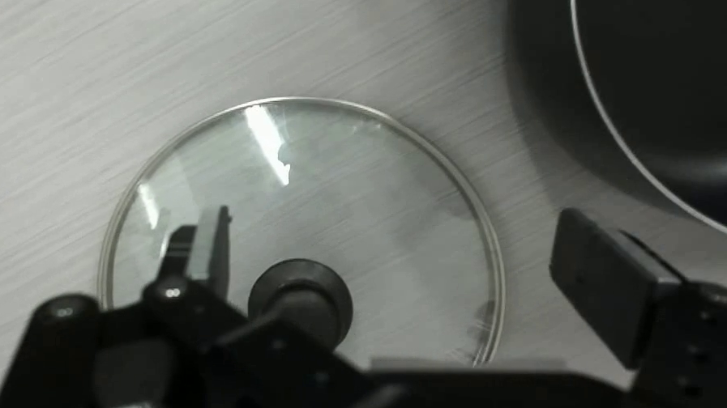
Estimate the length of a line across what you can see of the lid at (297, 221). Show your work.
Actual size ≈ 23.3 cm
Edges: (134, 183), (503, 270)
Apparent size = sqrt((503 - 134)^2 + (270 - 183)^2) = 379 px
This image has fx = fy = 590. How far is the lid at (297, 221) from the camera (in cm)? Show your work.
Distance from the camera = focal length * actual size / apparent size = 590 * 23.3 / 379 = 36.3 cm
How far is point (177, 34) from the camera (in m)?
0.367
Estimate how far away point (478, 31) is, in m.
0.357
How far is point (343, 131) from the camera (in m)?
0.365
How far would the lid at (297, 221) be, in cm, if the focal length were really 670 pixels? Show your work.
Distance from the camera = focal length * actual size / apparent size = 670 * 23.3 / 379 = 41.2 cm
